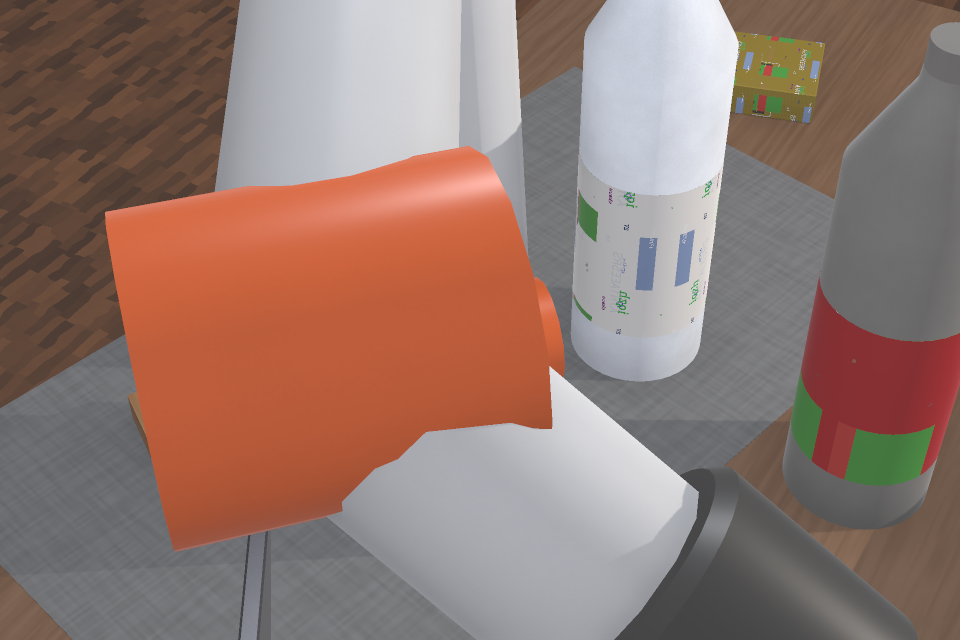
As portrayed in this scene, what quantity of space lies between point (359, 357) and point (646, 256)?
66.5 cm

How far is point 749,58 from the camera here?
1.198 m

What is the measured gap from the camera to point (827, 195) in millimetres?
1108

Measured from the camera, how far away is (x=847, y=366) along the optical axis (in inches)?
31.34

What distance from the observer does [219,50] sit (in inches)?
100.70

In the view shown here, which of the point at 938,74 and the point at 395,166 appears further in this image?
the point at 938,74

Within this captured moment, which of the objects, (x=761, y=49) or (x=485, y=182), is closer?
(x=485, y=182)

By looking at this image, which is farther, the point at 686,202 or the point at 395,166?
the point at 686,202

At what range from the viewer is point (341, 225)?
245 millimetres

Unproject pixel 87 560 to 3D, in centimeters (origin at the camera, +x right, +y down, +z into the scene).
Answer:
(-23.1, 14.1, 85.9)

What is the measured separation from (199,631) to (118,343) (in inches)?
9.88

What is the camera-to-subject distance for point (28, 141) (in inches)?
93.06

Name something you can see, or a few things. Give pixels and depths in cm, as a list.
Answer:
- box (776, 77): 117.7 cm

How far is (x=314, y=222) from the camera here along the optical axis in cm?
24.6

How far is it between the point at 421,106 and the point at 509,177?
1.515 feet

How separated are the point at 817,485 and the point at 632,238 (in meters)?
0.183

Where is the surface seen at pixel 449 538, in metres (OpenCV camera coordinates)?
(-0.005, 0.037, 0.250)

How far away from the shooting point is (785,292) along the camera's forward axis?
1.027 m
